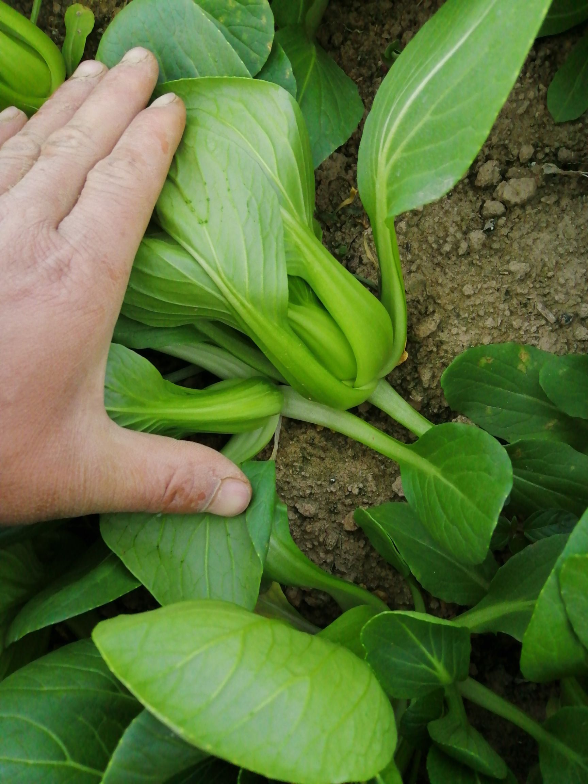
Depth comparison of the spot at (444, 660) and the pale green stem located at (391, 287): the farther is the pale green stem located at (391, 287).
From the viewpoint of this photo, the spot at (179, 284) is 33 cm away.
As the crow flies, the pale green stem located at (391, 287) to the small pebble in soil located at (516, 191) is 7 cm.
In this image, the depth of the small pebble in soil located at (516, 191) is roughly 38 cm.
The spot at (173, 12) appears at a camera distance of 33 cm.
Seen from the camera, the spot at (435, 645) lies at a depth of 29 cm.
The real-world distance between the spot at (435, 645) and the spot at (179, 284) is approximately 16 cm.
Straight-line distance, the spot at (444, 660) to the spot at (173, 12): 26 cm.
